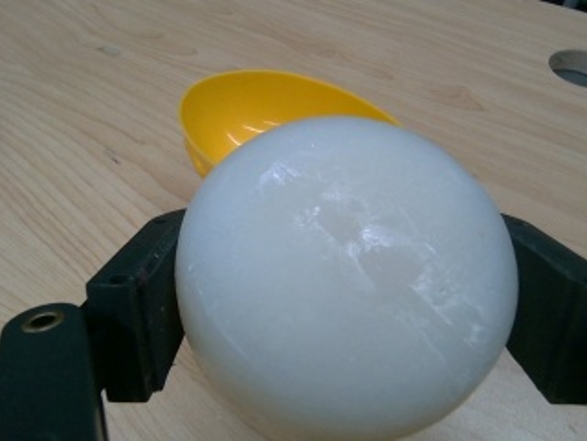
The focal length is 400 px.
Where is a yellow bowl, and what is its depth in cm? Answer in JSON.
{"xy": [239, 103], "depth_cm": 21.2}
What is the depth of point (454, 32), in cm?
32.9
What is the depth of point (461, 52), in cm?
31.1
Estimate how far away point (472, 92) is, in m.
0.282
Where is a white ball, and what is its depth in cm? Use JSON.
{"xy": [347, 267], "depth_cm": 6.6}
